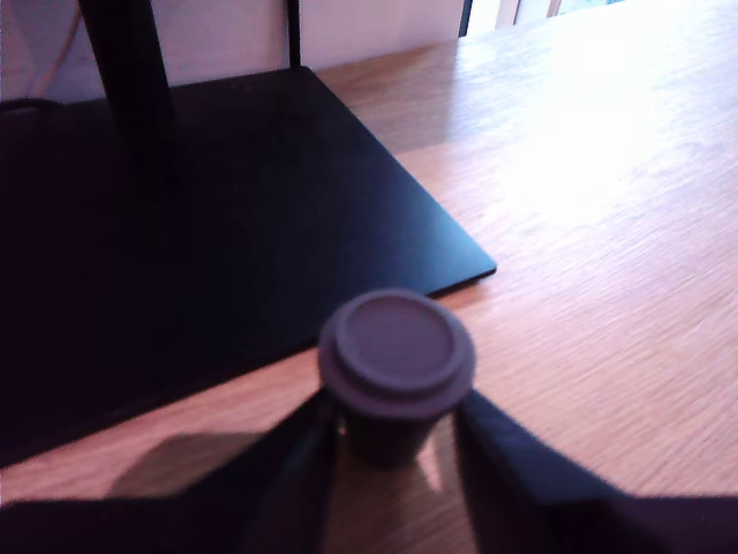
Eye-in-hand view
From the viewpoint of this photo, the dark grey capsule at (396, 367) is 9.5cm away.
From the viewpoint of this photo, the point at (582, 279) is 19.6cm away.
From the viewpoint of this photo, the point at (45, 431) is 13.7cm away.
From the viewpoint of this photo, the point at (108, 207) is 20.2cm away.
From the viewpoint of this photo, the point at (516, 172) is 24.7cm away.
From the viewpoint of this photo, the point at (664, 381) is 16.5cm away.
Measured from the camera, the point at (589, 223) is 22.1cm away.
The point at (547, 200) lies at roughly 23.2cm from the camera.
